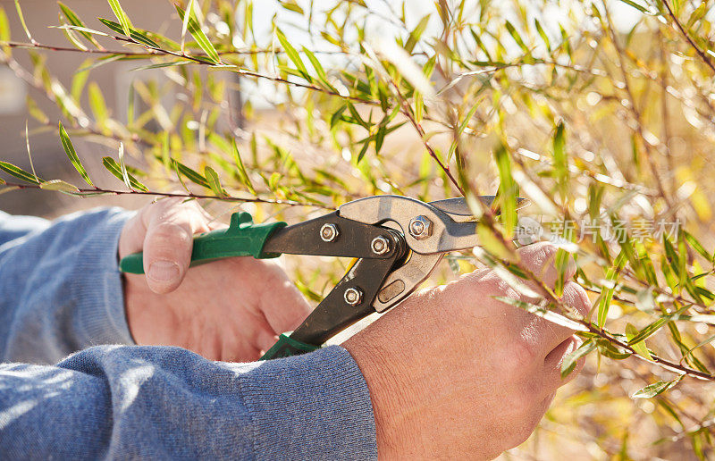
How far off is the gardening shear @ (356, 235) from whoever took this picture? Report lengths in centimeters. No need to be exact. 53 centimeters
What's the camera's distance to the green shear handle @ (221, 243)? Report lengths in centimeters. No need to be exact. 57 centimeters
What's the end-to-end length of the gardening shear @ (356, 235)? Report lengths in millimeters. 245 millimeters
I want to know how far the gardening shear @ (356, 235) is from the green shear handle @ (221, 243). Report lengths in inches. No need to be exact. 4 inches
